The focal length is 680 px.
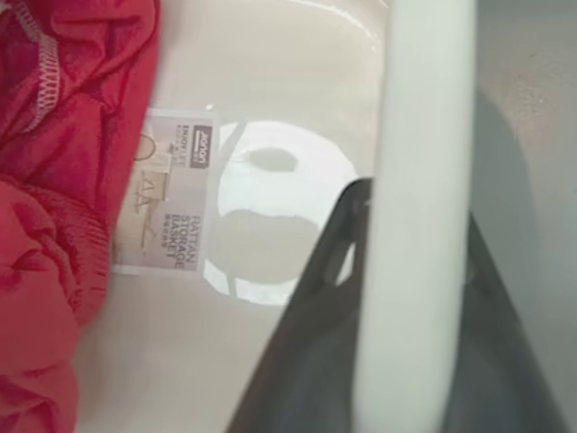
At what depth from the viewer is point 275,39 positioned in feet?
0.831

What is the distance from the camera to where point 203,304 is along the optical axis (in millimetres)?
250

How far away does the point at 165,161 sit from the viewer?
263mm

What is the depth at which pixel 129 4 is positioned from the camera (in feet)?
0.840

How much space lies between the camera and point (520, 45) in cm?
22.8

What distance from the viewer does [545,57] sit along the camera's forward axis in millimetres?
226
